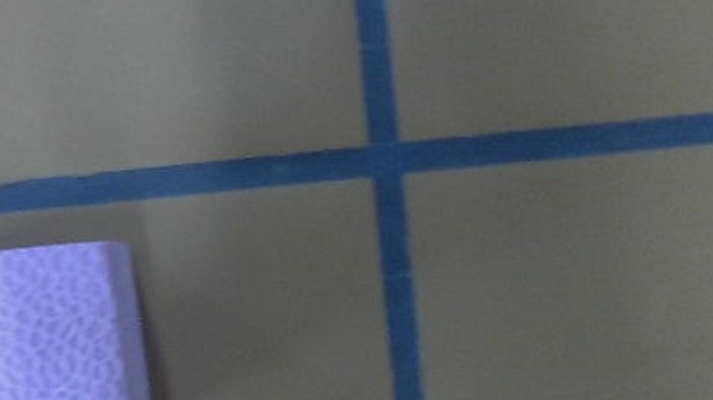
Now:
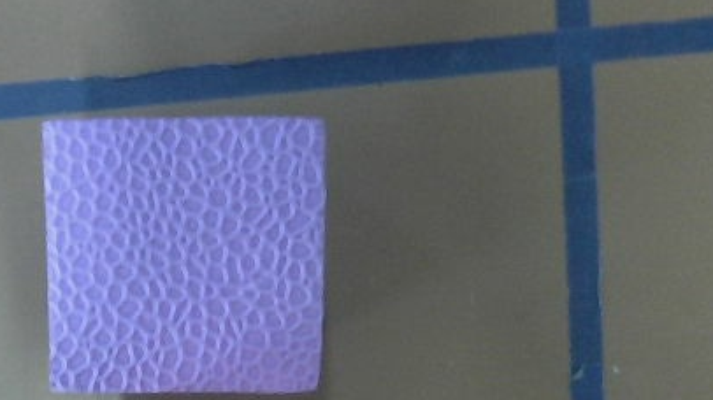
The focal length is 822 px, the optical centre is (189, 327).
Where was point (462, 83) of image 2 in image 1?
[285, 191]
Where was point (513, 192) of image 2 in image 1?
[333, 287]
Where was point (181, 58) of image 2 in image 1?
[35, 172]
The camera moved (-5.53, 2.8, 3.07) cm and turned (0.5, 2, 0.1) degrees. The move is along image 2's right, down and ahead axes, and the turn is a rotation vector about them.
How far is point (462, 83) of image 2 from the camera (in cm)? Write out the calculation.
In image 1: (285, 191)
Lens distortion: small
Without the rotation = (285, 191) rotated by (-0.5, -2, -0.1) degrees = (256, 199)
Shift in x = 256 − 462 = -206 px
Pixels from centre = 256 − 189 = 67 px
Depth = (focal length × move right − pixels from centre × move ahead) / shift = (822 × (-5.53) − 67 × 3.07) / (-206) = (-4545.66 − 205.69) / (-206) = -4751.35 / (-206) = 23.1 cm
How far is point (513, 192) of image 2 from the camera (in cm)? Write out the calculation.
In image 1: (333, 287)
Lens distortion: small
Without the rotation = (333, 287) rotated by (-0.5, -2, -0.1) degrees = (303, 294)
Shift in x = 303 − 513 = -210 px
Pixels from centre = 303 − 189 = 114 px
Depth = (focal length × move right − pixels from centre × move ahead) / shift = (822 × (-5.53) − 114 × 3.07) / (-210) = (-4545.66 − 349.98) / (-210) = -4895.64 / (-210) = 23.3 cm
